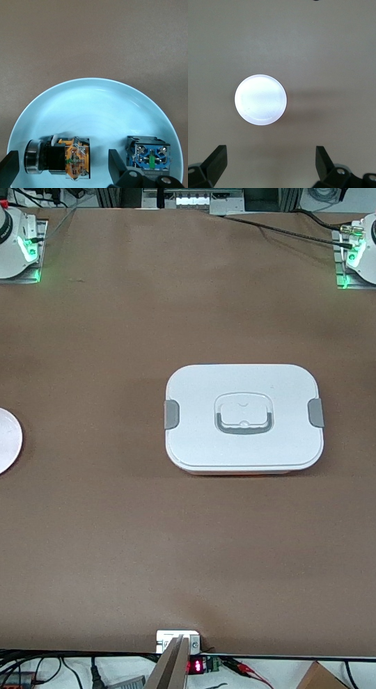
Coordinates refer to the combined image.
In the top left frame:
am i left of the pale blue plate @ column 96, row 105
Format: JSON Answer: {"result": true}
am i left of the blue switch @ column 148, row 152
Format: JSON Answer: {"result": true}
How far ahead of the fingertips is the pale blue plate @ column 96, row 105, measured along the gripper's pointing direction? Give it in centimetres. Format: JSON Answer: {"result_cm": 1.2}
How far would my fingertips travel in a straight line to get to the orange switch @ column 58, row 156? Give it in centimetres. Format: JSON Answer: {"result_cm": 1.6}
